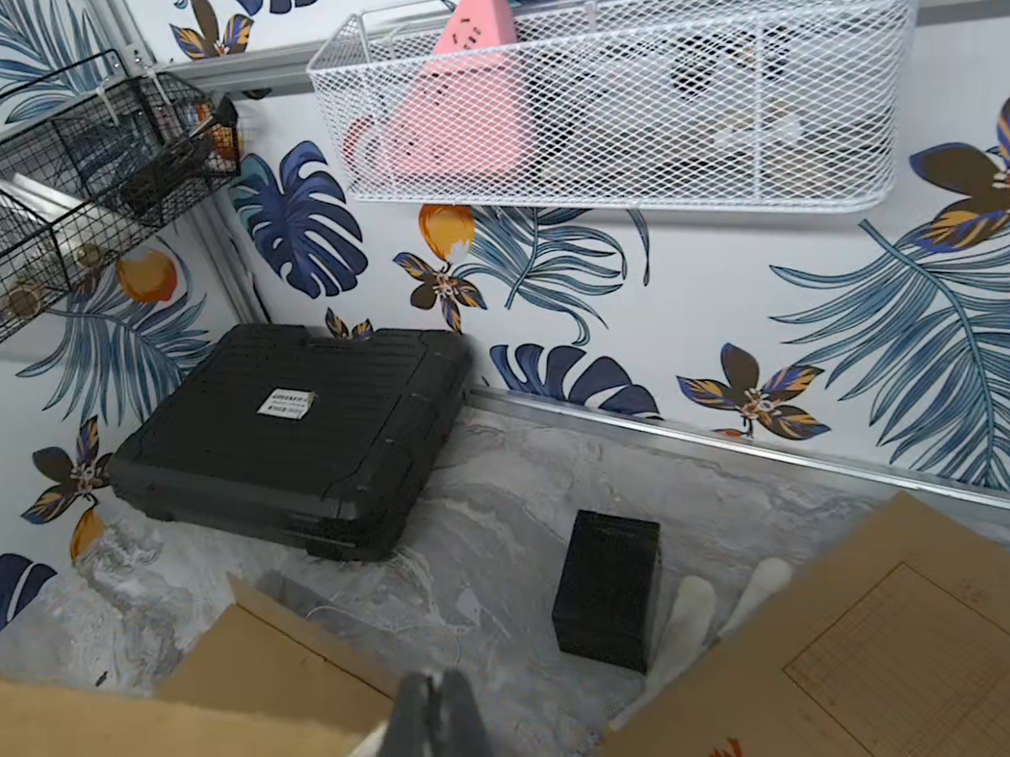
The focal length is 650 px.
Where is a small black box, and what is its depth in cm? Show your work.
Pixel: (606, 582)
Edge pixels: (560, 581), (653, 598)
Size in pixels = √((653 - 560)² + (598 - 581)²) = 95 px
Real size ≈ 7.2 cm
Depth = focal length × real size / size in pixels = 650 × 7.2 / 95 = 49.3 cm
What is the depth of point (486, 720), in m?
0.50
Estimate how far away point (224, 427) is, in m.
0.74
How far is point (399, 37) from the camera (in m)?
0.55
